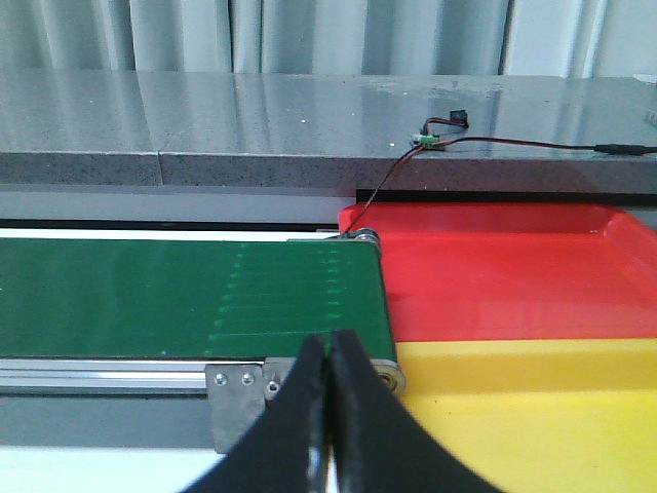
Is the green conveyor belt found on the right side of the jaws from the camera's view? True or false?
False.
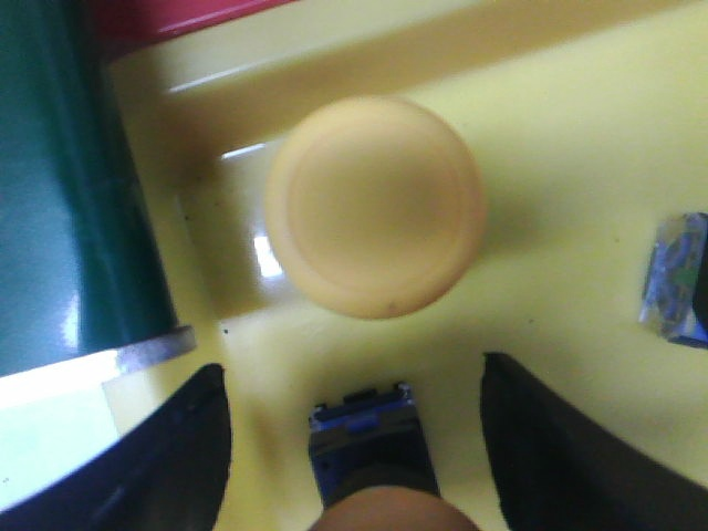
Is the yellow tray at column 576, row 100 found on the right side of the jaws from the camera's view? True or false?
True.
